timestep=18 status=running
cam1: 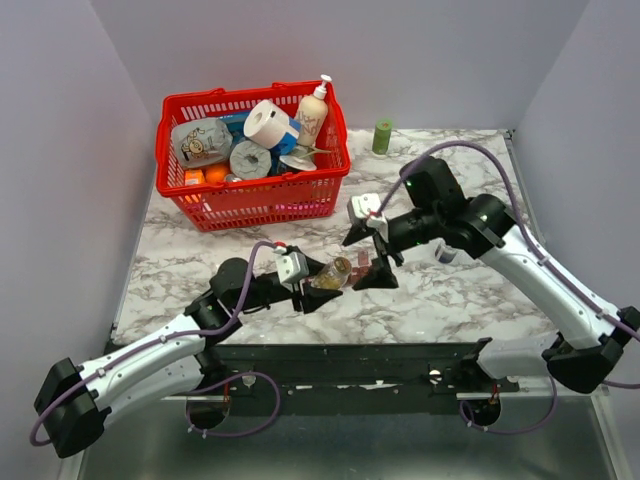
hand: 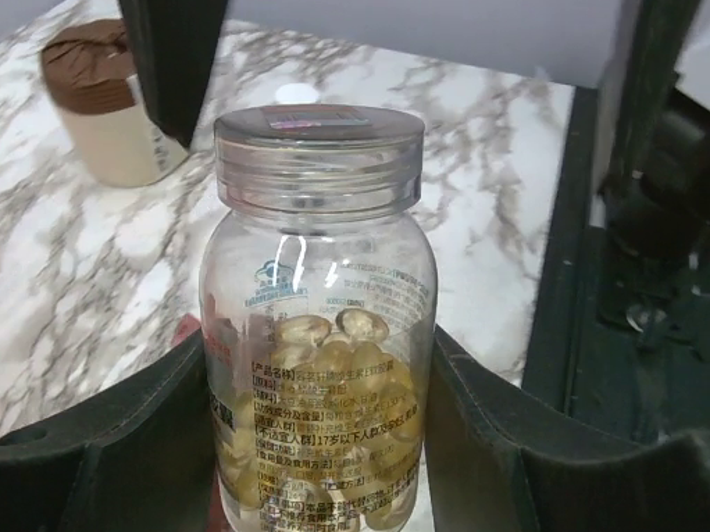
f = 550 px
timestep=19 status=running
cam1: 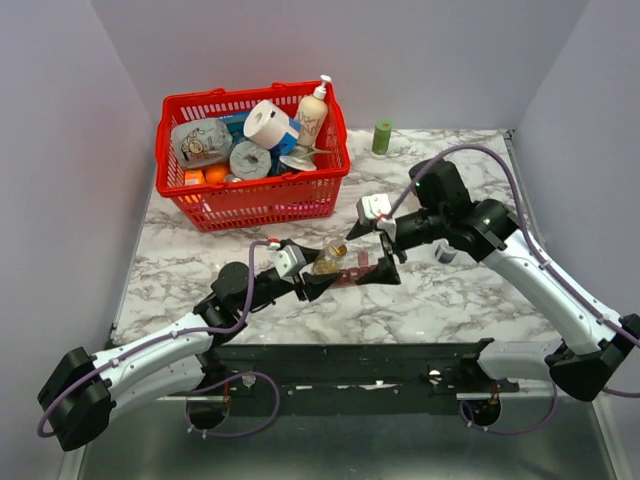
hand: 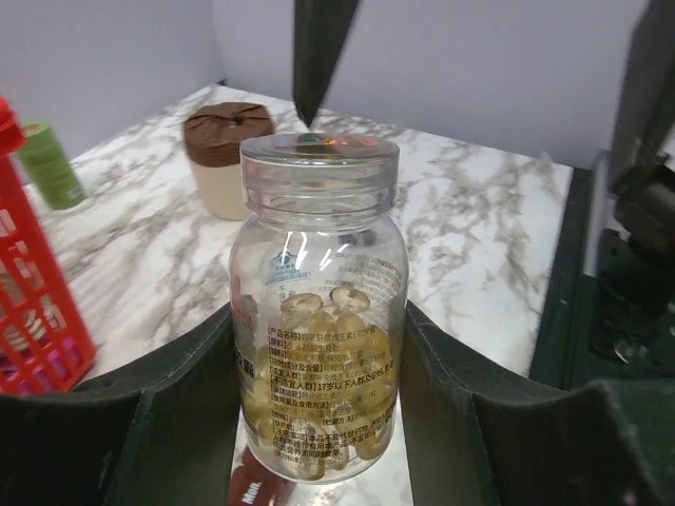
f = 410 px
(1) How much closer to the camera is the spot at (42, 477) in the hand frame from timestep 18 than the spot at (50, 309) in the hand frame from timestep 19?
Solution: 25.6 cm
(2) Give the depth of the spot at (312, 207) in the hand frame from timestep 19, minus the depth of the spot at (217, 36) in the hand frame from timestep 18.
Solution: -3.4 cm
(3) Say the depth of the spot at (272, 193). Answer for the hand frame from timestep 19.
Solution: about 9.2 cm
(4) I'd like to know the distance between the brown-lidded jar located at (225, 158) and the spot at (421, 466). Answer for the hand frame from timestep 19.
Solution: about 43.2 cm
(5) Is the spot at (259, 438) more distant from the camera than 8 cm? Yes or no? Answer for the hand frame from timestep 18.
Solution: yes
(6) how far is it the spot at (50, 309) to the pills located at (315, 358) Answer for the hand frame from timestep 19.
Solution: about 30.2 cm
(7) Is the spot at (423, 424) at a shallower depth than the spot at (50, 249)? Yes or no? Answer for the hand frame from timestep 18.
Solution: yes
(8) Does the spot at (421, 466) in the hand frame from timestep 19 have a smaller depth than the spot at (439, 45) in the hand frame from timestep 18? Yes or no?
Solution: yes
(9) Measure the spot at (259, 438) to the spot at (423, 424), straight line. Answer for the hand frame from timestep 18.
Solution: about 3.7 cm
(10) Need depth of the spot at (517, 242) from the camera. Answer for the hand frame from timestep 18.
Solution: about 47.7 cm
